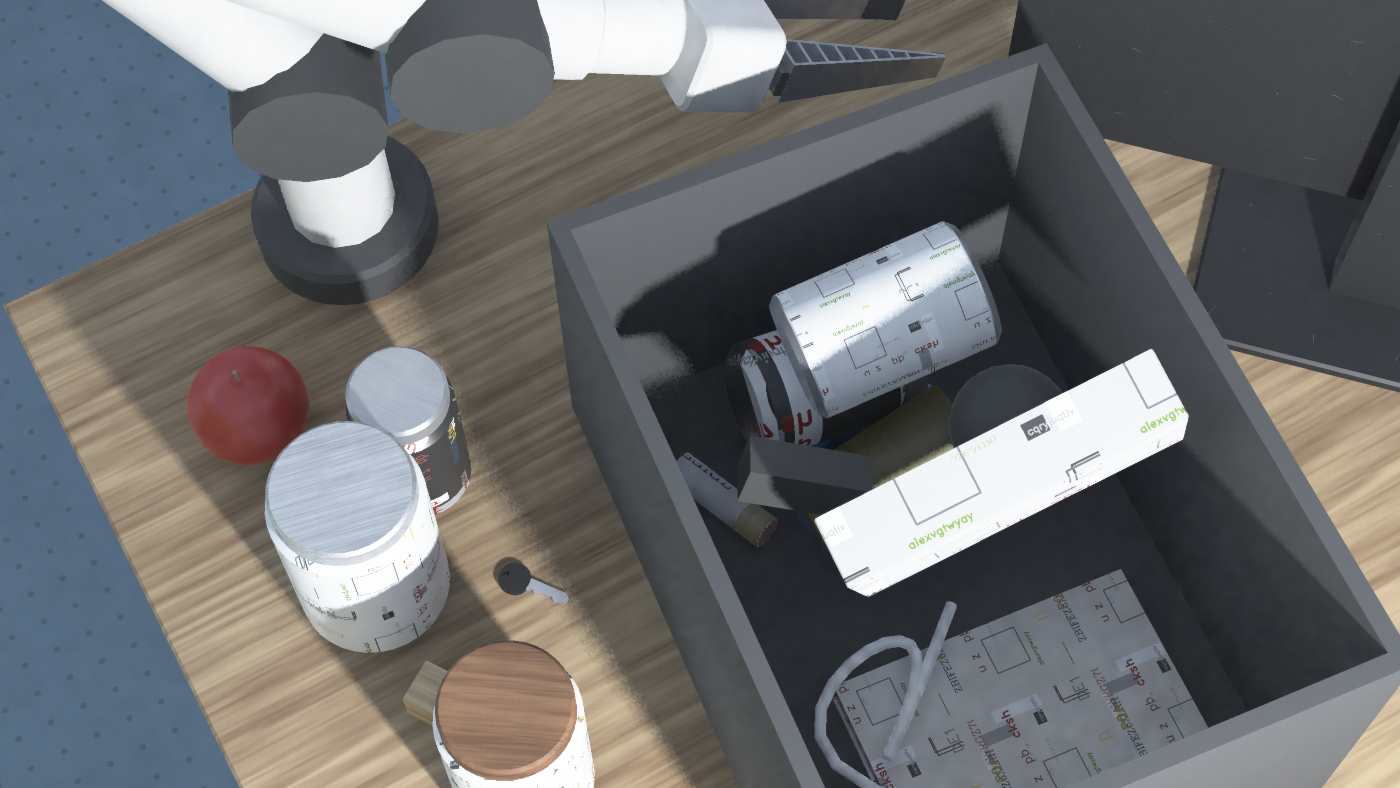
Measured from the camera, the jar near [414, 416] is 1.28 m away.
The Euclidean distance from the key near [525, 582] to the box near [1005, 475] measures 0.35 m.
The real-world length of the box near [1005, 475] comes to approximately 0.19 m.
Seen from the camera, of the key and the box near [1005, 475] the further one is the key.
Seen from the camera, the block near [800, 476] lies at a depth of 1.19 m.
